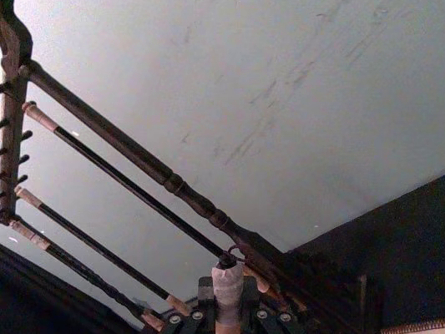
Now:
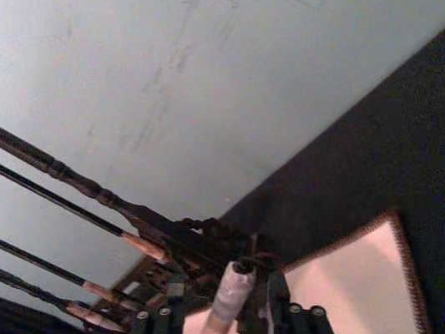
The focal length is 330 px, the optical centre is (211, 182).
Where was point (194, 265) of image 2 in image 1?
[302, 305]
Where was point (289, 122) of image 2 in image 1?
[412, 154]
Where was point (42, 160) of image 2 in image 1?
[161, 173]
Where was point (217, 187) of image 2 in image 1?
[308, 212]
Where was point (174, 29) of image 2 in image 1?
[301, 42]
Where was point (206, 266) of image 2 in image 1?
[314, 309]
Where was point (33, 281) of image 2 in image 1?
[97, 272]
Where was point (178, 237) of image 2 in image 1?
[287, 271]
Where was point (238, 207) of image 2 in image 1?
[328, 237]
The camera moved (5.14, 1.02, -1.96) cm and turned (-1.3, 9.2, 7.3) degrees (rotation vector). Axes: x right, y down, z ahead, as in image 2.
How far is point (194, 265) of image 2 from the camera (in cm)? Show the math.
In image 1: (302, 305)
Lens distortion: small
Corrected for the turn = (302, 305) rotated by (1.3, -9.2, -7.3) degrees = (260, 284)
Disparity in x = 260 - 194 = 66 px
Pixels from centre = 260 - 211 = 49 px
Depth = (focal length * move right - pixels from centre * move ahead) / disparity = (330 * 5.14 - 49 * (-1.96)) / 66 = (1696.2 - (-96.04)) / 66 = 1792.24 / 66 = 27.2 cm
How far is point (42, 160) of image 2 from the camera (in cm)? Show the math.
In image 1: (161, 173)
Lens distortion: small
Corrected for the turn = (161, 173) rotated by (1.3, -9.2, -7.3) degrees = (104, 175)
Disparity in x = 104 - 42 = 62 px
Pixels from centre = 104 - 211 = -107 px
Depth = (focal length * move right - pixels from centre * move ahead) / disparity = (330 * 5.14 - (-107) * (-1.96)) / 62 = (1696.2 - 209.72) / 62 = 1486.48 / 62 = 24.0 cm
